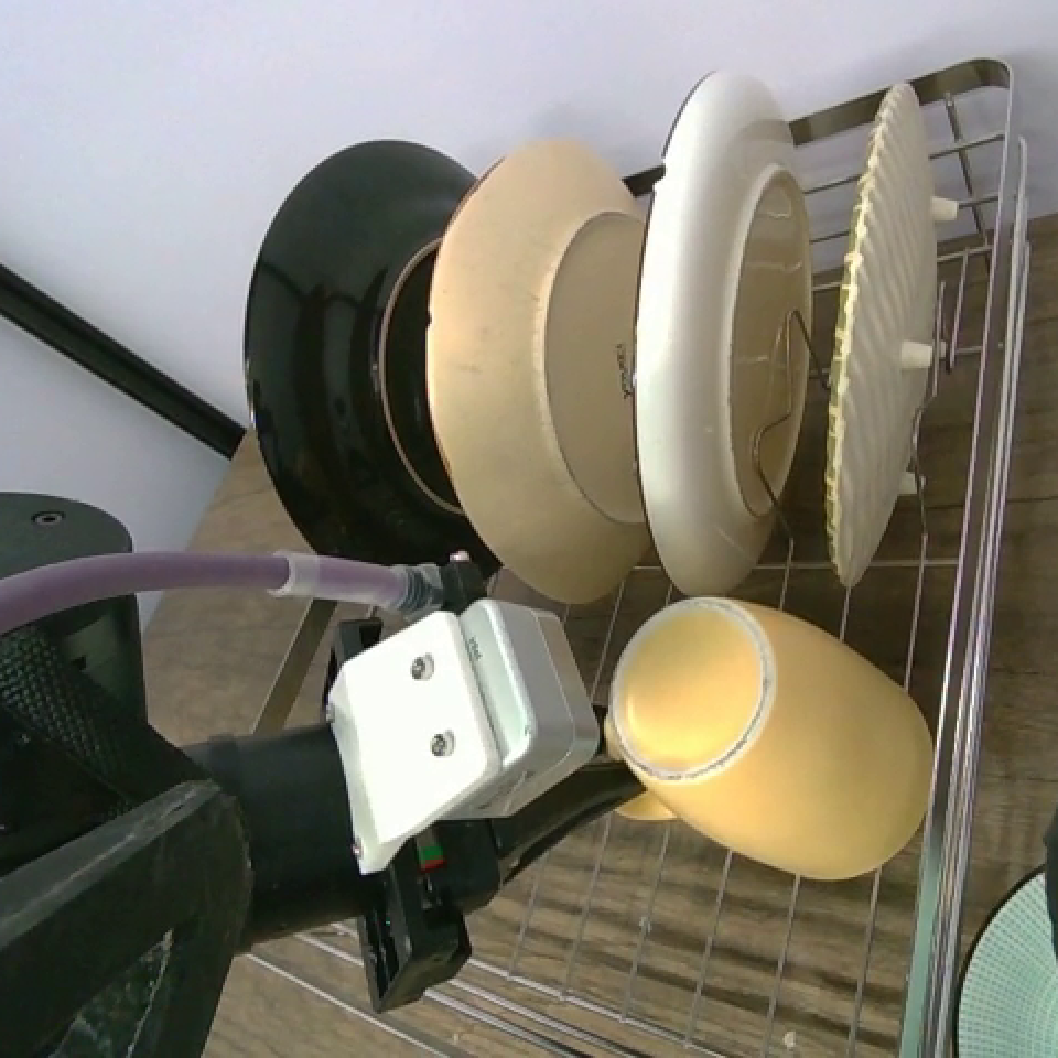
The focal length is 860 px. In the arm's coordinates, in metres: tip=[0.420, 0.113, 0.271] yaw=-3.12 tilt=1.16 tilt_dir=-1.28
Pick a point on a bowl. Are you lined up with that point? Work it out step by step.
Bowl: at (1012, 995)
Where the gripper would land if lowered straight down: (1033, 1042)
Gap right in the image ≈ -0.002 m
Gap up in the image ≈ 0.012 m
Image right, in the arm's axes = (cos(yaw), sin(yaw)) = (cos(-3.12), sin(-3.12)) = (-1.000, -0.022)
Image up, in the arm's axes = (-sin(yaw), cos(yaw)) = (0.022, -1.000)
Move = gap right * image right + gap up * image up = -0.002 * (-1.000, -0.022) + 0.012 * (0.022, -1.000) = (0.002, -0.012) m
Goal = tip + move = (0.420, 0.113) + (0.002, -0.012) = (0.422, 0.101) m
Distance to move = sqrt(0.002^2 + (-0.012)^2) = 0.012 m
Lined up (within 0.02 m)? 0.012 < 0.02, so yes
